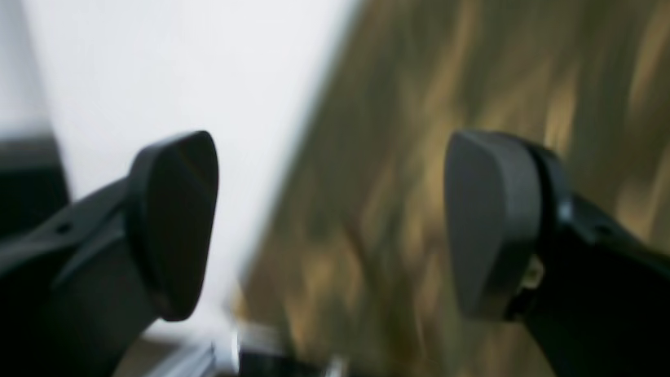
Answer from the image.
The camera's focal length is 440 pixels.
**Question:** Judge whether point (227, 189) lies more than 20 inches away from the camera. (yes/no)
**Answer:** No

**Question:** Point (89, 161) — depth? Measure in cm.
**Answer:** About 31.7 centimetres.

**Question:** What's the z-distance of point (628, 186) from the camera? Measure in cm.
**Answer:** Point (628, 186) sits about 19.5 centimetres away.

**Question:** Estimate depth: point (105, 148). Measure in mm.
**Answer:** It's roughly 310 millimetres from the lens.

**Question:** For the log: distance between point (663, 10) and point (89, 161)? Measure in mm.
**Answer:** I get 344 millimetres.

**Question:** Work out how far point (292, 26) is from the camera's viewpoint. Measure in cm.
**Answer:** Looks like 24.2 centimetres.

